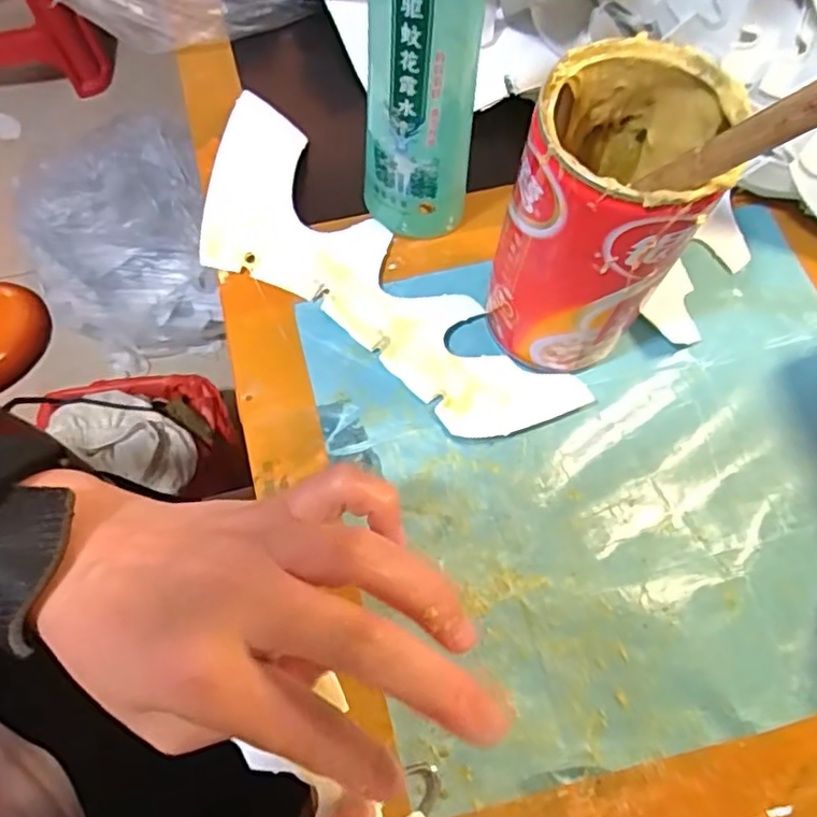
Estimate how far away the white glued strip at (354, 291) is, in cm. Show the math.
Edges: (235, 101), (579, 408)
Real size ≈ 21.3 cm
Size in pixels = √((579 − 235)² + (408 − 101)²) = 461 px
Focal length ≈ 670 px
Depth = focal length × real size ÷ size in pixels = 670 × 21.3 ÷ 461 = 31.0 cm
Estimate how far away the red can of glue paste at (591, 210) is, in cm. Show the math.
Edges: (659, 39), (572, 371)
Real size ≈ 13.0 cm
Size in pixels = √((659 − 572)² + (371 − 39)²) = 343 px
Depth = focal length × real size ÷ size in pixels = 670 × 13.0 ÷ 343 = 25.4 cm
